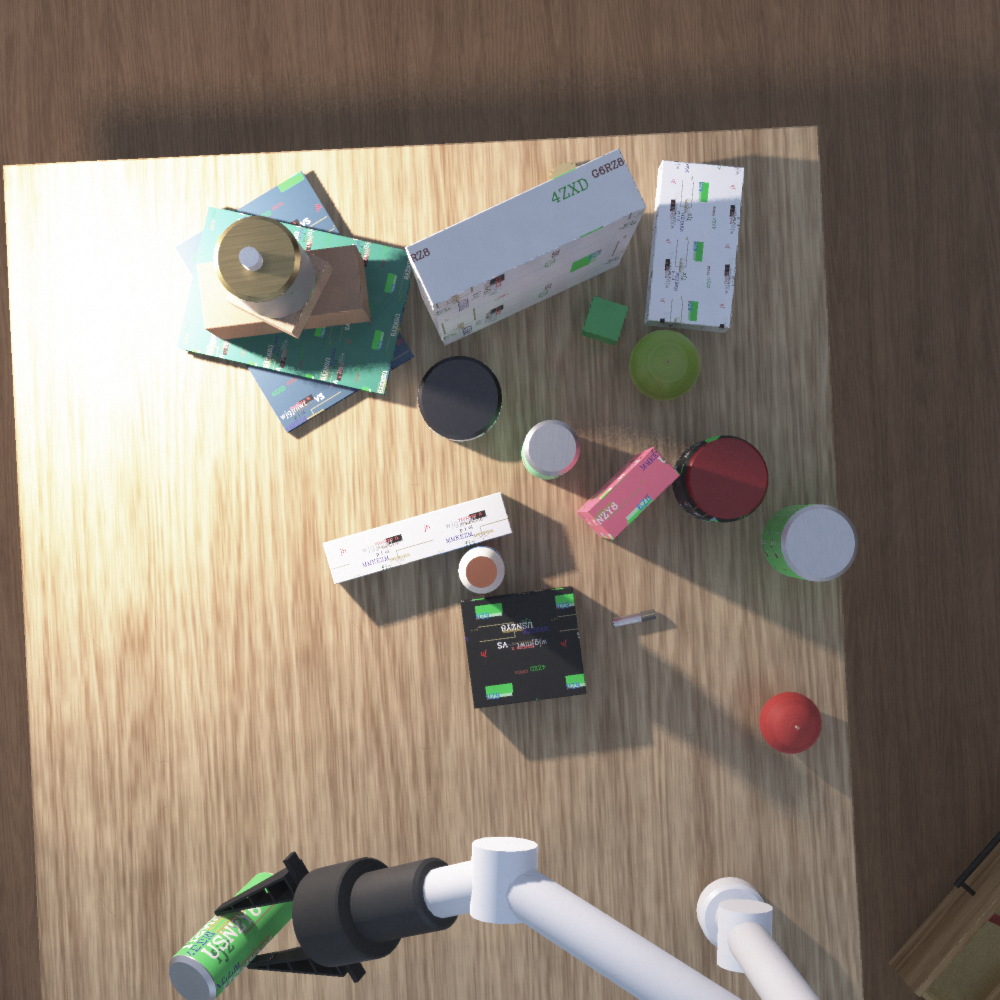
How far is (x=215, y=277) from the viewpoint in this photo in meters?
1.407

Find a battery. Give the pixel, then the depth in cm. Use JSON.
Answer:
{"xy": [633, 618], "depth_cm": 150.4}

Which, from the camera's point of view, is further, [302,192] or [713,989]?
[302,192]

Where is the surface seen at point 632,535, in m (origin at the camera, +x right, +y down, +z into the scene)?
(0.136, 0.037, 1.516)

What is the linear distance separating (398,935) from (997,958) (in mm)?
1561

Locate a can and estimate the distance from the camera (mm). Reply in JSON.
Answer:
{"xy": [460, 398], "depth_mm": 1482}

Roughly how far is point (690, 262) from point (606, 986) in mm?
742

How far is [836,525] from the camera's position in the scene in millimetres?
1406

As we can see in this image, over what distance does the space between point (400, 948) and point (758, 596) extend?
1.689 feet

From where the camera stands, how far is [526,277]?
1.312m

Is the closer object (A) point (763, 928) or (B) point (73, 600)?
(A) point (763, 928)

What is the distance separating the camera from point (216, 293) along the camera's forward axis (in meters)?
1.406

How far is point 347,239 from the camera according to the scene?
149.3 centimetres

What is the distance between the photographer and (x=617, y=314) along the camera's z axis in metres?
1.481

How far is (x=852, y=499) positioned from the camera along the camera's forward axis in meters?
2.446

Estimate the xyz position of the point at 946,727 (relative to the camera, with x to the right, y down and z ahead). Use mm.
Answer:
(740, 377, 2442)

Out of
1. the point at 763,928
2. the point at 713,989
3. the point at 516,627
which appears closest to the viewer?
the point at 713,989

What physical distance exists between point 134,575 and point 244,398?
0.214 meters

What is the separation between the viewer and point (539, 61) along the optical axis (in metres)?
2.453
